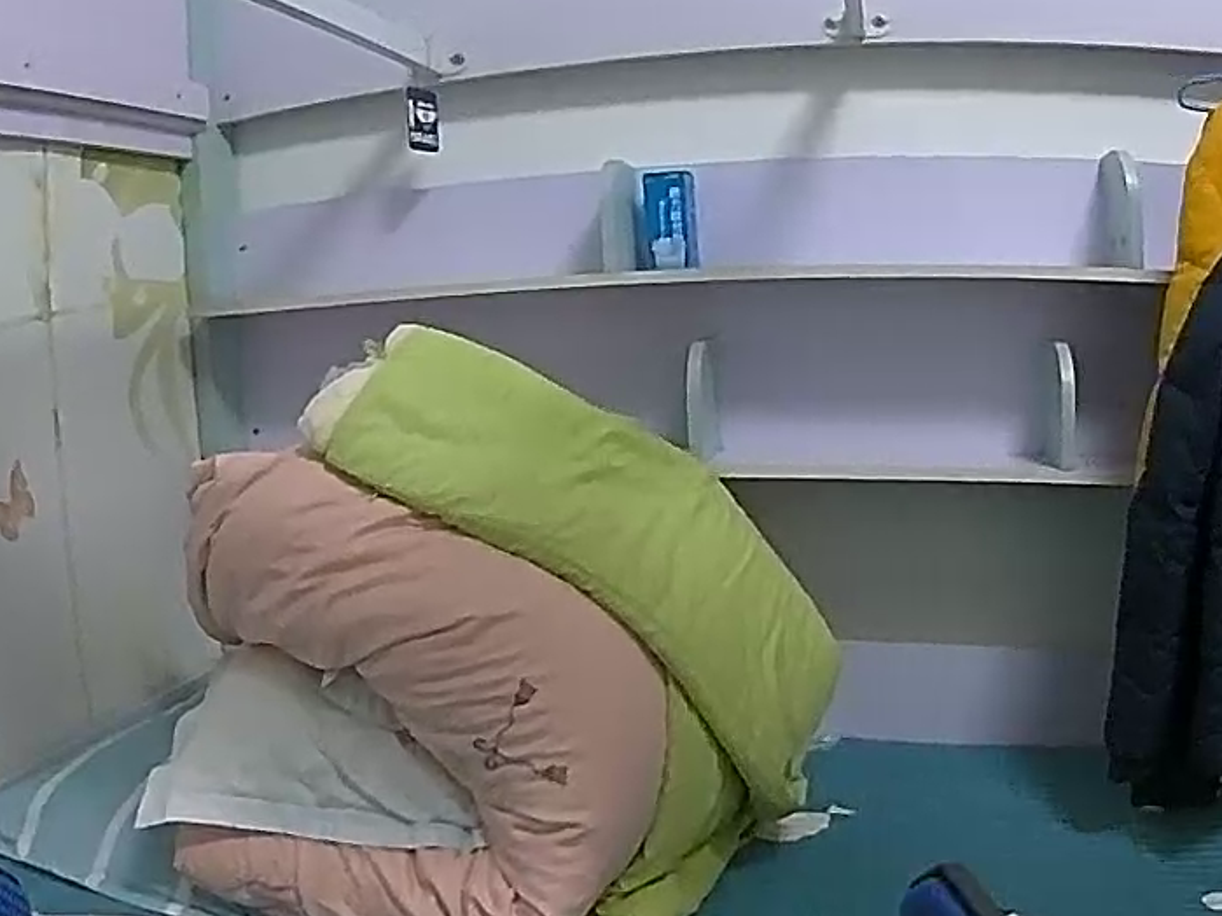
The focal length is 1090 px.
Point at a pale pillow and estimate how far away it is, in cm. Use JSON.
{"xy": [287, 756], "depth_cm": 105.6}
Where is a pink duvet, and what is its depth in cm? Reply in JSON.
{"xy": [481, 652], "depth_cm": 96.4}
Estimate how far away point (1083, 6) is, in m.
1.058
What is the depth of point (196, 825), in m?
1.053
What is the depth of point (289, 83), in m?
1.485
